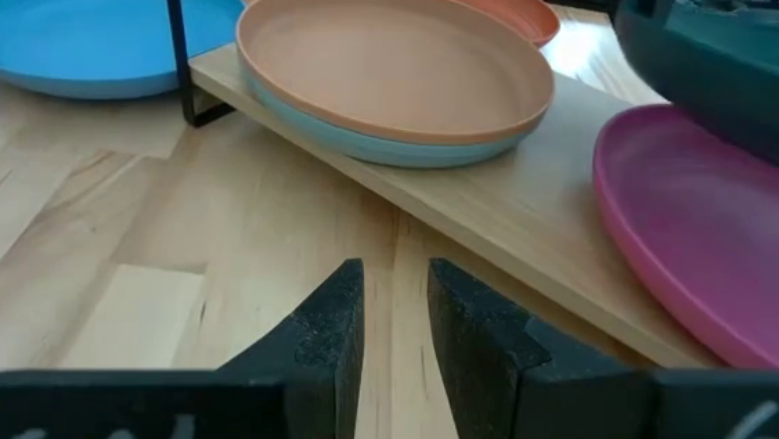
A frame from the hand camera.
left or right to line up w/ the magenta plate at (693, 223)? right
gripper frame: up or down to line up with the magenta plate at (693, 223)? down
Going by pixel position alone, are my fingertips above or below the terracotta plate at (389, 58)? below
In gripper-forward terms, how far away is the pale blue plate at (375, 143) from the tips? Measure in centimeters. 10.7 centimeters
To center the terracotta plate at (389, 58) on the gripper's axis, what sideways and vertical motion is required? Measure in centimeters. right: 0.9 centimeters; up: 3.8 centimeters
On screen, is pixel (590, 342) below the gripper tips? yes
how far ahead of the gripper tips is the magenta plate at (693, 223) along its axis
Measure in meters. 0.113 meters
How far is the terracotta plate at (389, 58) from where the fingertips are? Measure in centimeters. 21.4 centimeters
